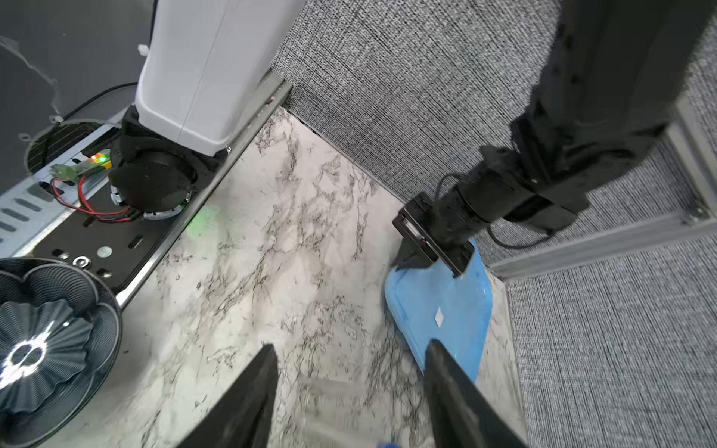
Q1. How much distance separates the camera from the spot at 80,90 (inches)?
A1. 11.1 inches

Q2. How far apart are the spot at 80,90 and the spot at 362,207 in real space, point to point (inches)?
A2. 15.7 inches

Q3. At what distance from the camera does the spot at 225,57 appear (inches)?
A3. 5.7 inches

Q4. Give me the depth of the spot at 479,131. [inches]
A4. 18.9 inches

